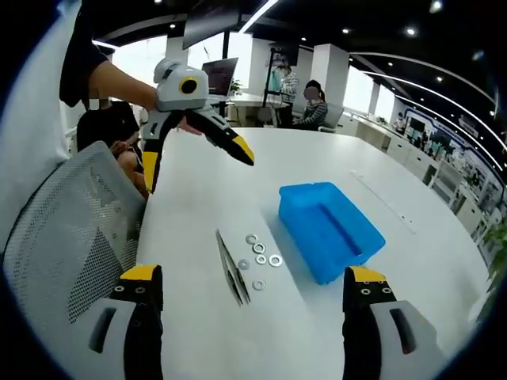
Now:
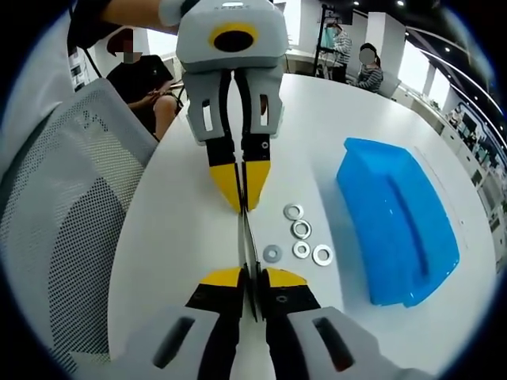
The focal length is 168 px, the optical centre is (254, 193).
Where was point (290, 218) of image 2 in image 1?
[250, 242]
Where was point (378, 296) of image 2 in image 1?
[321, 277]
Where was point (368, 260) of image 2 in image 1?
[307, 258]
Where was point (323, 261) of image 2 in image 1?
[276, 264]
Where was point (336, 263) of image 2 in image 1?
[285, 263]
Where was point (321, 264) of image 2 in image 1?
[275, 266]
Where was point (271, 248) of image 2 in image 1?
[242, 261]
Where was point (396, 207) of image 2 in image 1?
[327, 223]
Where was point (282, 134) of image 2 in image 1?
[238, 188]
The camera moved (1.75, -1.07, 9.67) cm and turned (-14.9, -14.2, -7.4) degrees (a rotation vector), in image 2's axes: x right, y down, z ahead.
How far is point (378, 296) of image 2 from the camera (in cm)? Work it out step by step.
Match in image 1: (321, 277)
Lens distortion: too large to triangulate
Estimated depth ≈ 9.1 cm
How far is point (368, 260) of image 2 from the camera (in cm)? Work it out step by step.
Match in image 1: (307, 258)
Lens distortion: too large to triangulate
Estimated depth ≈ 11.6 cm
